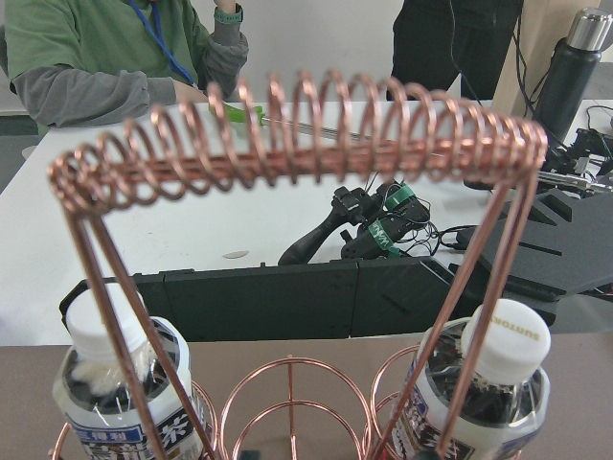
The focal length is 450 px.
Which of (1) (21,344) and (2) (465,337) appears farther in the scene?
(1) (21,344)

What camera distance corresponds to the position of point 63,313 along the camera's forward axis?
0.432 m

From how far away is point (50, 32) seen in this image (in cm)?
88.5

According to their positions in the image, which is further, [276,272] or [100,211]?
[276,272]

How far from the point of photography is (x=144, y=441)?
0.649ft

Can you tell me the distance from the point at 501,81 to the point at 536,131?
0.964 meters

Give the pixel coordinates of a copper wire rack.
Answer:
[288,144]

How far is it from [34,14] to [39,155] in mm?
295

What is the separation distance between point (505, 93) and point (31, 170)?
0.926 meters

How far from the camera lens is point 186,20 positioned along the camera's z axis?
115.2 cm

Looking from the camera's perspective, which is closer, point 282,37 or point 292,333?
point 292,333

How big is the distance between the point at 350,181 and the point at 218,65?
0.628 meters

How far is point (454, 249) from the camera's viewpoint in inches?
25.44

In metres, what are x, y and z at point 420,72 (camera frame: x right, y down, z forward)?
(0.326, -0.462, 1.283)

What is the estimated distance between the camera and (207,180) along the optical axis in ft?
0.282

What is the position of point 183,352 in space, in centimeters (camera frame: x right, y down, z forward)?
(-5.9, 5.7, 21.4)

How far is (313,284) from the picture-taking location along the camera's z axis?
0.434 metres

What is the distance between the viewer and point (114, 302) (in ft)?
0.608
